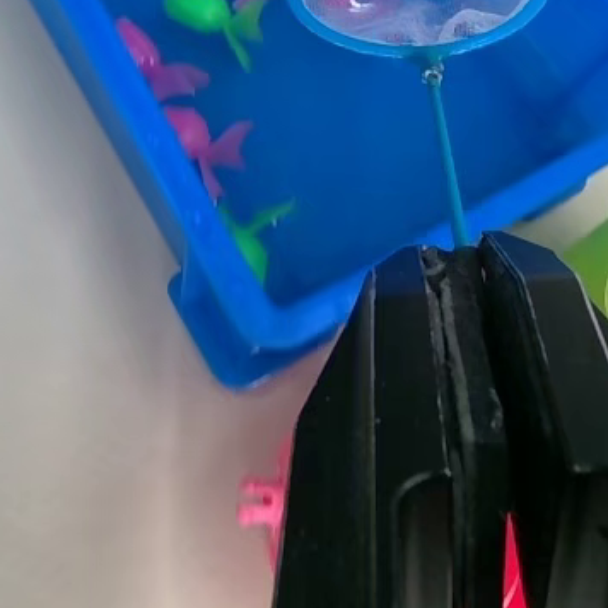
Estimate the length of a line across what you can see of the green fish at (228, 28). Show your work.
True span ≈ 3.3 cm
Edges: (171, 17), (260, 35)
Apparent span = sqrt((260 - 171)^2 + (35 - 17)^2) = 91 px
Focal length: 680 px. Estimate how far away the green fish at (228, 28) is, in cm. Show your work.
Depth = focal length * true span / apparent span = 680 * 3.3 / 91 = 24.7 cm
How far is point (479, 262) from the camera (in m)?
0.086
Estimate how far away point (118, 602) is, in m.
0.190
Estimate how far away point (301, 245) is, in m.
0.240
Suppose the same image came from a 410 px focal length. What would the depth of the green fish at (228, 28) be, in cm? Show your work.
Depth = focal length * true span / apparent span = 410 * 3.3 / 91 = 14.9 cm
